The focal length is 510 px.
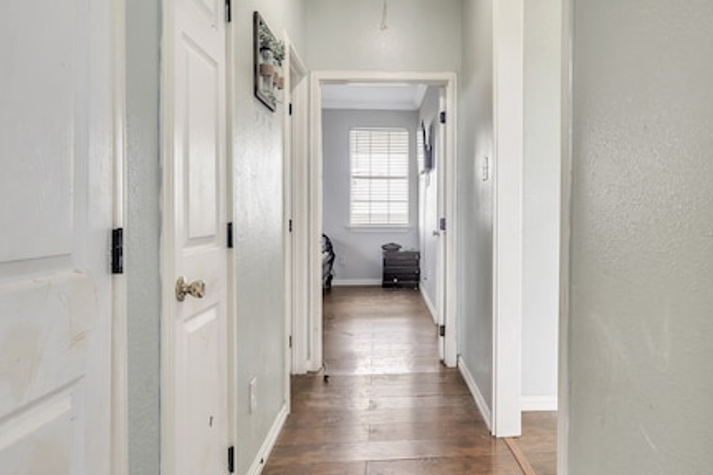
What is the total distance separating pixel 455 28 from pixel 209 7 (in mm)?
2246

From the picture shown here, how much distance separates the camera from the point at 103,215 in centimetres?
106

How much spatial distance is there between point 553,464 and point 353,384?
139 cm

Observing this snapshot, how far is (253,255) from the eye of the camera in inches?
85.5

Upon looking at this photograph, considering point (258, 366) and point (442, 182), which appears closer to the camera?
point (258, 366)

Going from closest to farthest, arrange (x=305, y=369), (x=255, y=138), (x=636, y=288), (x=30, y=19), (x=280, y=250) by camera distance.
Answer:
(x=30, y=19) → (x=636, y=288) → (x=255, y=138) → (x=280, y=250) → (x=305, y=369)

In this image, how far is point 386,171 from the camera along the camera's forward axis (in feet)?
24.7

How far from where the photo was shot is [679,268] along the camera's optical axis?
93 centimetres

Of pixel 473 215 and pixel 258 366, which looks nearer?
pixel 258 366

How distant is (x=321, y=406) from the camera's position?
2.98 m

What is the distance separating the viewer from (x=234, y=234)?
1869 mm

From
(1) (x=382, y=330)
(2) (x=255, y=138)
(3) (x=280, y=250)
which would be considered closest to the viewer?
(2) (x=255, y=138)

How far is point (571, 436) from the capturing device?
151 cm

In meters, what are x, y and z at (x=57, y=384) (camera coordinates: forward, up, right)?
(0.93, -0.24, -0.49)

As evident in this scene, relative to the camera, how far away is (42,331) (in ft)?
2.92

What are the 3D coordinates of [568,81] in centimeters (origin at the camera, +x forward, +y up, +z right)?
(147, 47, 64)

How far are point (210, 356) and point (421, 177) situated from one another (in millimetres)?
5474

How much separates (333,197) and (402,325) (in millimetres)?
3159

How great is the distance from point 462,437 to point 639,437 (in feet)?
4.96

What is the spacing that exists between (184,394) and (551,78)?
89.8 inches

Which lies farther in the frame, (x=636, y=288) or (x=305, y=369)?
(x=305, y=369)

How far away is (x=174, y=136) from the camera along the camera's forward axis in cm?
138

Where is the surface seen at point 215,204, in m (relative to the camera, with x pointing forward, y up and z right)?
(1.73, 0.11, -0.45)
